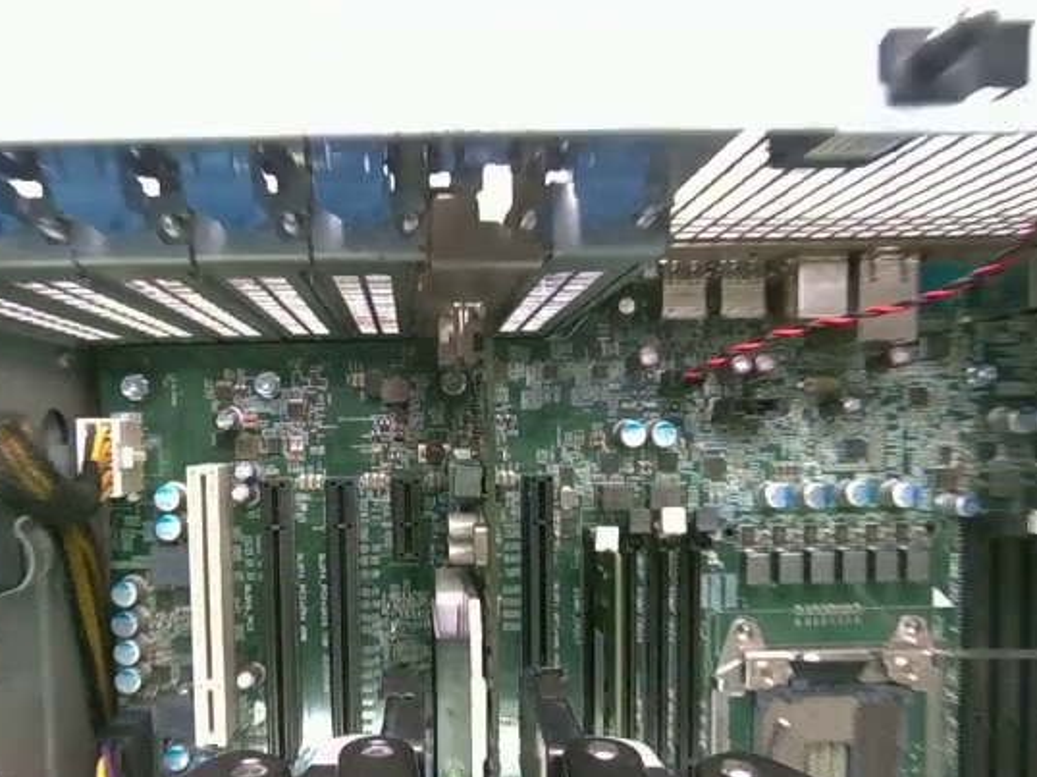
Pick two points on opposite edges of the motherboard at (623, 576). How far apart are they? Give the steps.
Physical size ≈ 27.4 cm
Endpoints: (115, 649), (962, 528)
Size in the image = √((962 − 115)² + (649 − 528)²) = 856 px
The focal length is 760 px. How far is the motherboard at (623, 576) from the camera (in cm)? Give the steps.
Distance from the camera = focal length × physical size / size in the image = 760 × 27.4 / 856 = 24.3 cm
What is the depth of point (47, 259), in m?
0.130
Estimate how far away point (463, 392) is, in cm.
24.0
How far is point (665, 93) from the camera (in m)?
0.089
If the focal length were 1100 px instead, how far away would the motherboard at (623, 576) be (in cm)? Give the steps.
Distance from the camera = focal length × physical size / size in the image = 1100 × 27.4 / 856 = 35.2 cm
